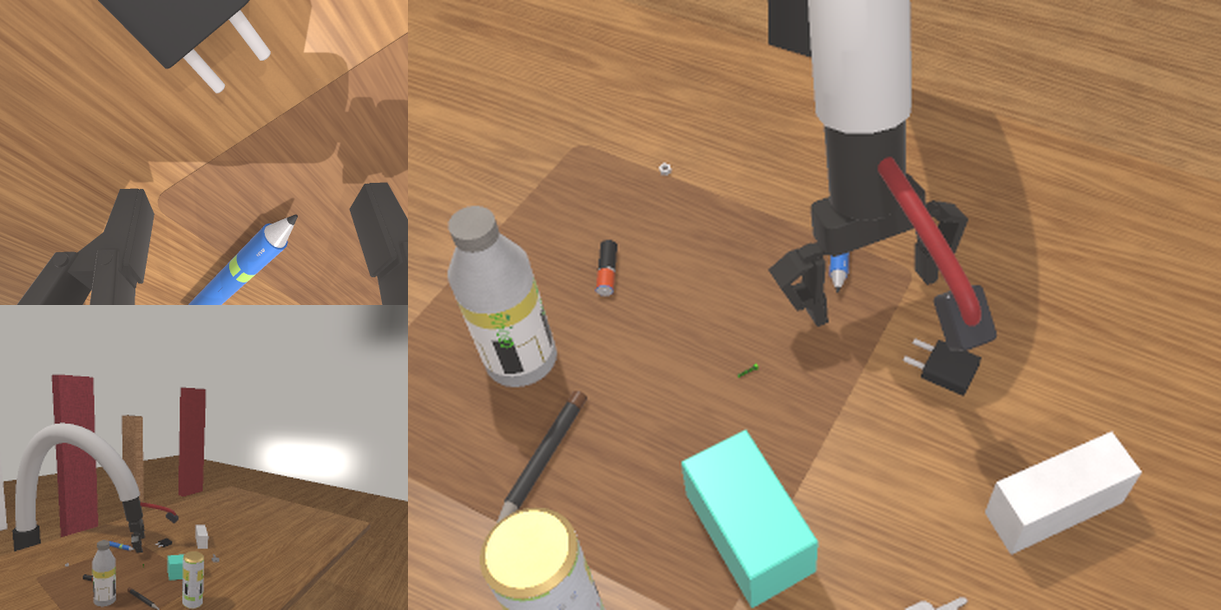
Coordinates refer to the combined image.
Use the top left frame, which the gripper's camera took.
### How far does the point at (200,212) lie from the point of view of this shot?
Estimated at 15.9 centimeters.

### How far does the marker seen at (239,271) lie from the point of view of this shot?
Estimated at 16.8 centimeters.

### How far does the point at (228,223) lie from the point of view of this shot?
Estimated at 16.4 centimeters.

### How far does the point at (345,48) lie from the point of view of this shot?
Estimated at 9.8 centimeters.

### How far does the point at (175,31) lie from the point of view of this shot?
Estimated at 8.6 centimeters.

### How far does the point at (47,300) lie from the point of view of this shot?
Estimated at 10.0 centimeters.

